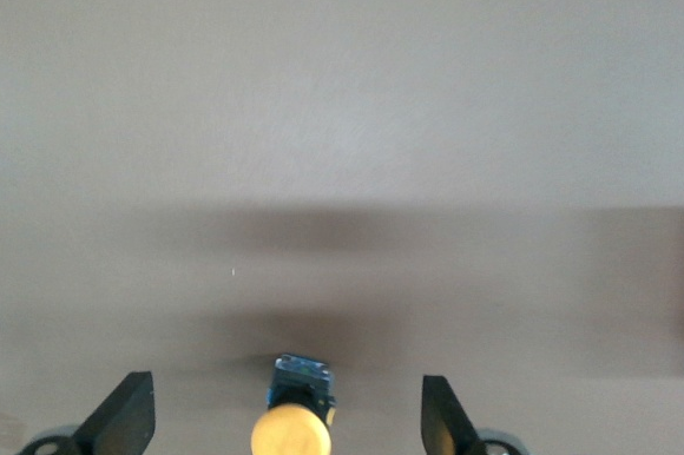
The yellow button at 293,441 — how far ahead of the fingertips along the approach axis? Approx. 4.6 centimeters.
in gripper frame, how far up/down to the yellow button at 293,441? 5.0 centimeters down.
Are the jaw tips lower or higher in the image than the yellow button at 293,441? Higher.
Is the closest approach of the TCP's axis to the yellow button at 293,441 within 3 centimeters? no
